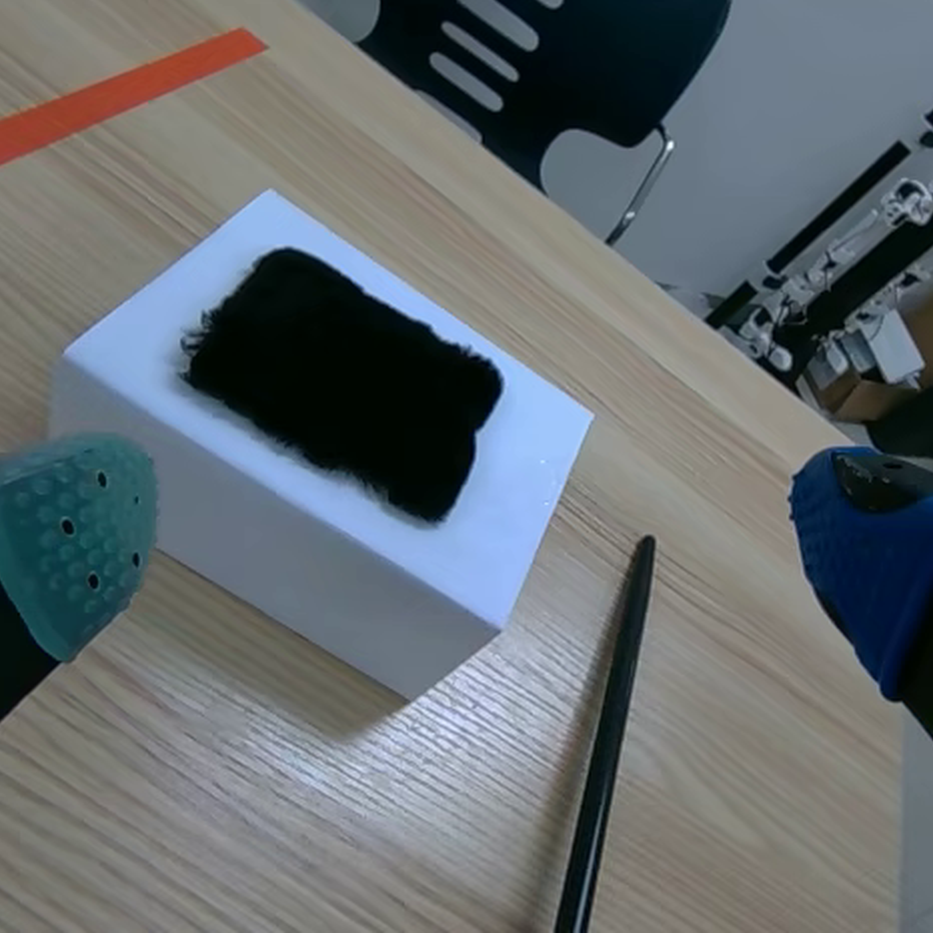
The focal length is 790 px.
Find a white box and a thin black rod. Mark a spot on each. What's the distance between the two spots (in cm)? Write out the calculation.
White box: at (397, 593), depth ≈ 24.2 cm
Thin black rod: at (605, 753), depth ≈ 30.2 cm
Offset in the image plane ≈ 10.1 cm
Depth offset = 30.2 - 24.2 = 6.0 cm
Distance = √(offset in the image plane² + depth offset²) = √(10.1² + 6.0²) = 11.7 cm
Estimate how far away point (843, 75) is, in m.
1.458
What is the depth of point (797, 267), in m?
1.581
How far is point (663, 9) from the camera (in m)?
0.790
